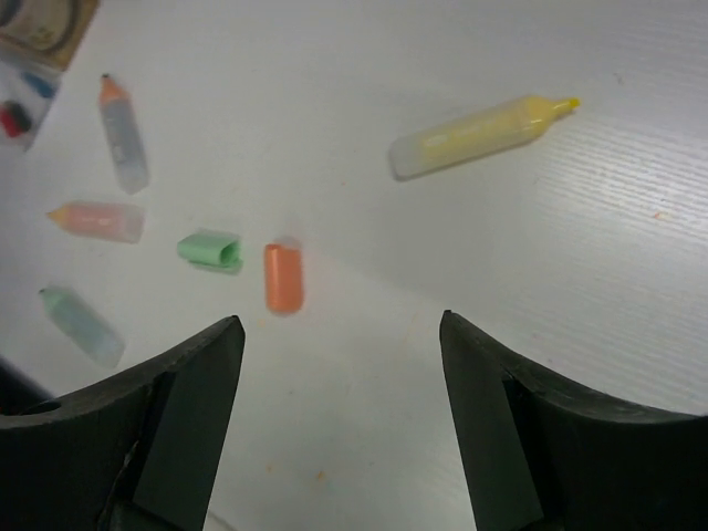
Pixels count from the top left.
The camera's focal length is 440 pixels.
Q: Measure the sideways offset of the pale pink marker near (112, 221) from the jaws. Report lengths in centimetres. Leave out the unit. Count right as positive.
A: -19
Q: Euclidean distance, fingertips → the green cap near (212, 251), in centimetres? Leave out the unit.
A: 18
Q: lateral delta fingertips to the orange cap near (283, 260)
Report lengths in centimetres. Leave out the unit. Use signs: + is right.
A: -4
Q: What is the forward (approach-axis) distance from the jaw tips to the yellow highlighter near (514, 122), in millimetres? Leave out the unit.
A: 138
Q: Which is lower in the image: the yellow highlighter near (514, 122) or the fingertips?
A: the fingertips
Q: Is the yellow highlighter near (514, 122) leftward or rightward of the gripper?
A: right
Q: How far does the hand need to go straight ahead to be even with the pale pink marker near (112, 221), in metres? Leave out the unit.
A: 0.17
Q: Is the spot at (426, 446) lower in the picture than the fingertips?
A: yes
